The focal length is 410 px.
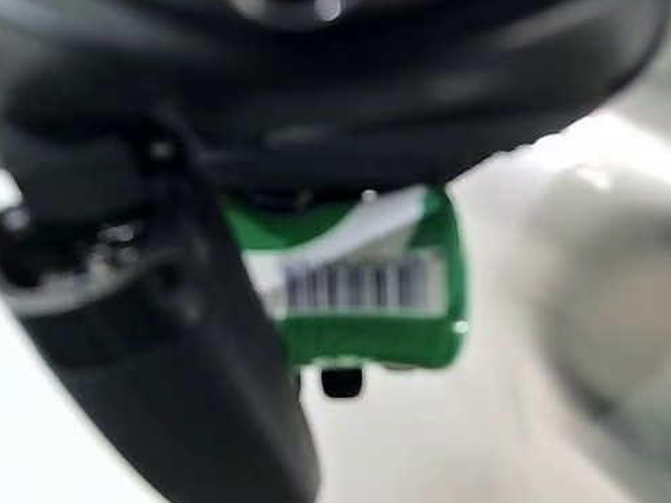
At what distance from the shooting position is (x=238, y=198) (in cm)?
9.2

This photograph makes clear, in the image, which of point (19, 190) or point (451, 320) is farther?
point (451, 320)

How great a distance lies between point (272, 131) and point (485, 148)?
1.40 inches

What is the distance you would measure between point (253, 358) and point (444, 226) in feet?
0.17

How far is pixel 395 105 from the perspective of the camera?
2.35 inches

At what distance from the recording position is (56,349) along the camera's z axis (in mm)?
60

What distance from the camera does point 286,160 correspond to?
0.07 metres

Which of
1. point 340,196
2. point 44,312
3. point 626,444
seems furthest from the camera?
point 626,444

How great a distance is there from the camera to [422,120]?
2.46 inches

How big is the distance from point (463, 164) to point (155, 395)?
6.5 cm

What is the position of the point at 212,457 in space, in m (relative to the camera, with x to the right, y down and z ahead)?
(-0.021, 0.036, 0.070)

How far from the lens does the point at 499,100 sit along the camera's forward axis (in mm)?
62

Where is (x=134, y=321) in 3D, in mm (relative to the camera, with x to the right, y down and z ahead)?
(-28, 10, 58)

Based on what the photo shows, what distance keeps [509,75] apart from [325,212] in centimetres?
4.7

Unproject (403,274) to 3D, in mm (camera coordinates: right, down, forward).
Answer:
(15, 5, 93)

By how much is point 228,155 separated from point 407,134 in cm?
2.9

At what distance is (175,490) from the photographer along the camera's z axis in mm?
75

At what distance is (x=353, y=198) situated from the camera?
9.2cm

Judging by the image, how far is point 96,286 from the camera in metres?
0.06

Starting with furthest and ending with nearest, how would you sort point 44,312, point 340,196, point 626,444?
point 626,444
point 340,196
point 44,312

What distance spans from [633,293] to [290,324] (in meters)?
0.21

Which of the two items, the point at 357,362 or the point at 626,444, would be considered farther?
the point at 626,444

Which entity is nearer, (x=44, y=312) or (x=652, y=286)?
(x=44, y=312)
